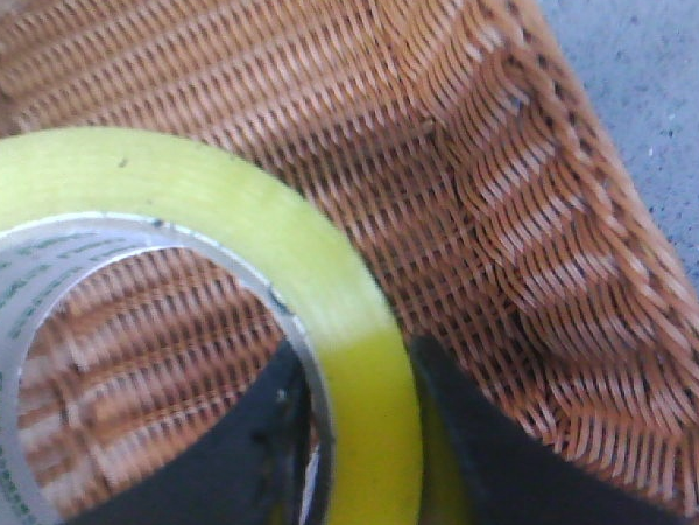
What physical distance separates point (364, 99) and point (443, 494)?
7.68 inches

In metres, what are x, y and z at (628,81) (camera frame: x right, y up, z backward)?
(0.119, 0.078, -0.244)

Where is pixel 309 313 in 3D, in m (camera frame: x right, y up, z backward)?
(-0.006, -0.008, -0.092)

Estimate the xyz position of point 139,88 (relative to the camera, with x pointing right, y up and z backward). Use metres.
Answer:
(-0.094, 0.078, -0.257)

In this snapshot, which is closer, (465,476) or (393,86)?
(465,476)

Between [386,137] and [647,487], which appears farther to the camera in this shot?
[386,137]

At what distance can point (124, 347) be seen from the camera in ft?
0.788

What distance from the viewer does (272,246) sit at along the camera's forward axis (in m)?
0.092

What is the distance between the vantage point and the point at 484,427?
8.0 centimetres

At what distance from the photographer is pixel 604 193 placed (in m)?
0.174

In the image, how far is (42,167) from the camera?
0.307ft

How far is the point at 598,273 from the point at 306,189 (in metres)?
0.118

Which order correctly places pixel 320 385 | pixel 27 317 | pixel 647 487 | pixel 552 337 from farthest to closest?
pixel 552 337 → pixel 647 487 → pixel 27 317 → pixel 320 385

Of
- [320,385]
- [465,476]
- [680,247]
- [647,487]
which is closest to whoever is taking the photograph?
[465,476]

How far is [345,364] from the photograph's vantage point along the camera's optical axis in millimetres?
92

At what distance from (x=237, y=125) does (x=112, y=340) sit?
10.4 centimetres

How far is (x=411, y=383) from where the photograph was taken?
9.8 cm

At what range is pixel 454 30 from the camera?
213 millimetres

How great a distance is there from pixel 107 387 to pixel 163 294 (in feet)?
0.141

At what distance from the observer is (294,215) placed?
0.095 m

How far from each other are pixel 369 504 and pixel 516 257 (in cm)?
14.2

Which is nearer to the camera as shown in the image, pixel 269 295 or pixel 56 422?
pixel 269 295

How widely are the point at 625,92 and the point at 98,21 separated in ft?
0.777
